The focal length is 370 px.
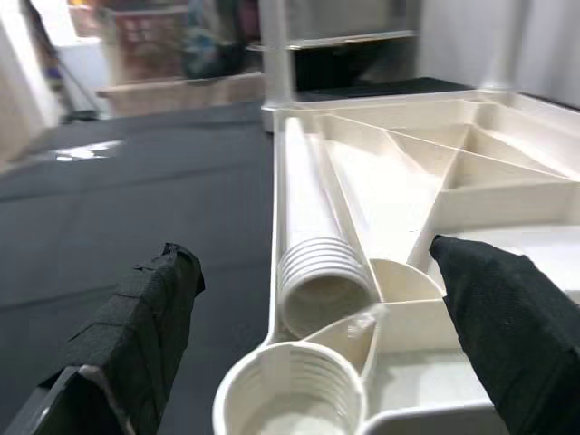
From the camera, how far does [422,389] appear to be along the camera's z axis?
0.478ft

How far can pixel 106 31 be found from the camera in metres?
1.052

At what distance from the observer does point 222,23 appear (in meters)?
1.098

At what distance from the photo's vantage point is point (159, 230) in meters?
0.306

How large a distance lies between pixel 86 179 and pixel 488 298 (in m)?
0.445

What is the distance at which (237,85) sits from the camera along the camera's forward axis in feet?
3.734

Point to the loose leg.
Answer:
(313, 231)

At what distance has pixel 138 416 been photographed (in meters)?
0.068

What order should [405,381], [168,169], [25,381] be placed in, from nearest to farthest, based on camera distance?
1. [405,381]
2. [25,381]
3. [168,169]

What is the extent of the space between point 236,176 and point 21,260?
0.203 meters

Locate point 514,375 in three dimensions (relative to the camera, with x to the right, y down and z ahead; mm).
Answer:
(42, 31, 72)

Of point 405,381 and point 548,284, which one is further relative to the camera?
point 405,381

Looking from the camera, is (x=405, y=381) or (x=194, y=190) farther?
(x=194, y=190)

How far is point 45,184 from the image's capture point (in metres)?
0.417

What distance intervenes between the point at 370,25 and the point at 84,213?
79.4cm

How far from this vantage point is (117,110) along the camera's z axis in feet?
3.536

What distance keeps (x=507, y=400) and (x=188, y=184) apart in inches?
14.14

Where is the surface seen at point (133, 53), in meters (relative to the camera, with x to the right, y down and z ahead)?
(-0.475, -0.476, 1.069)
